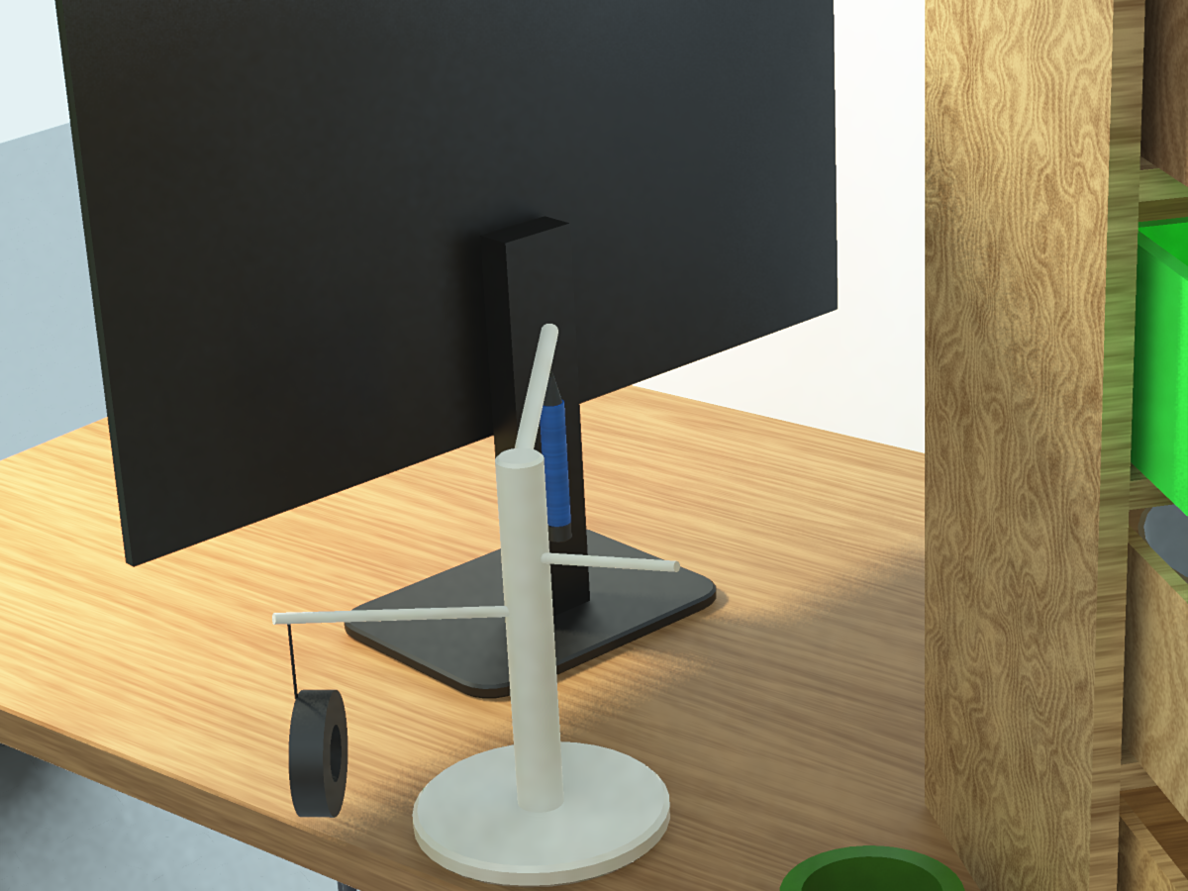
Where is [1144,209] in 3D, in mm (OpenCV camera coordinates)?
(300, -128, 1407)

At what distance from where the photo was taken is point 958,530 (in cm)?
138.9

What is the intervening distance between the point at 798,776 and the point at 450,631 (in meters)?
0.297

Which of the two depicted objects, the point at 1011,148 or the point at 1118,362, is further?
the point at 1011,148

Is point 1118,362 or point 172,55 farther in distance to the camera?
point 172,55

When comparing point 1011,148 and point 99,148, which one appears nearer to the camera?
point 1011,148

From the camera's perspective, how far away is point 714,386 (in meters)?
2.133

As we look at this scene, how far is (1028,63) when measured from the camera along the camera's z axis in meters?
1.199

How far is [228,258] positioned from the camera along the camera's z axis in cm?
153.2

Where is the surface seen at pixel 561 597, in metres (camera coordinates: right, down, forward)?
(-0.022, 0.103, 1.755)

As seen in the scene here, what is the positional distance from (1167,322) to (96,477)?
112.9cm

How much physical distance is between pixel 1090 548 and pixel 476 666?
0.592 meters

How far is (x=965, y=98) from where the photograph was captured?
1294 millimetres

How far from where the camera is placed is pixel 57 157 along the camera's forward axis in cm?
607.3

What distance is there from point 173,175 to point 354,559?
46.3 cm

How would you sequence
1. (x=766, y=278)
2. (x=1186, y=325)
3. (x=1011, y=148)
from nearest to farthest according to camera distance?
1. (x=1186, y=325)
2. (x=1011, y=148)
3. (x=766, y=278)

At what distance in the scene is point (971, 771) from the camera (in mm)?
1417

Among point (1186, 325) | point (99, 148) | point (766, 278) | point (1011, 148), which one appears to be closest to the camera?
point (1186, 325)

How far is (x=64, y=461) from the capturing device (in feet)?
6.852

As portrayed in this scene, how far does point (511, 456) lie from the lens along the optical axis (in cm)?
143.2

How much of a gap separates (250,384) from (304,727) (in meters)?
0.253

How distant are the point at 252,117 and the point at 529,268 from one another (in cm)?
22.7

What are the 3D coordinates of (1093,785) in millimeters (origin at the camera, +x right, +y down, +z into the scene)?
(237, 161, 1227)
